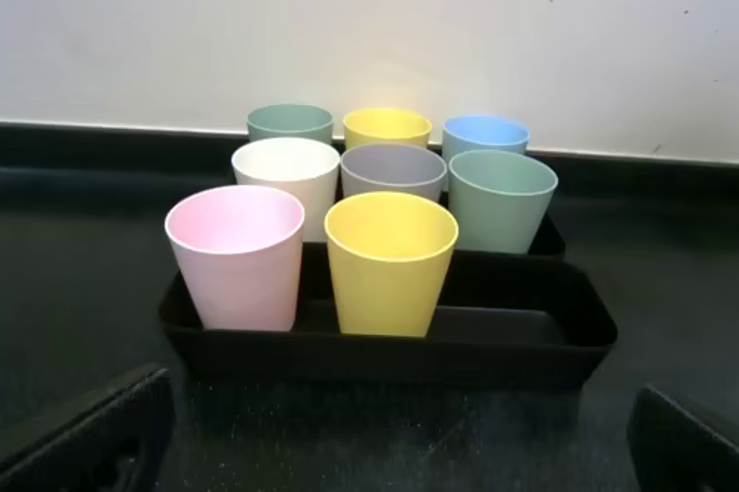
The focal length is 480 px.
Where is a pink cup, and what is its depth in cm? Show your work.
Location: (233, 225)
Opposite edges: (234, 185), (234, 328)
Apparent size = 328 − 185 = 143 px
True size ≈ 8.6 cm
Depth = focal length × true size ÷ apparent size = 480 × 8.6 ÷ 143 = 28.9 cm
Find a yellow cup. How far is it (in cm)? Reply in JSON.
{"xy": [392, 231], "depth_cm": 30.9}
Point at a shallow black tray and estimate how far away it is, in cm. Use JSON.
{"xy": [551, 316], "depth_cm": 35.1}
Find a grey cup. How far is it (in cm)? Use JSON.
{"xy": [382, 166], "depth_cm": 38.7}
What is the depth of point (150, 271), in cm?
37.4
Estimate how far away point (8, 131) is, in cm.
49.5
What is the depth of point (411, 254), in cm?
31.1
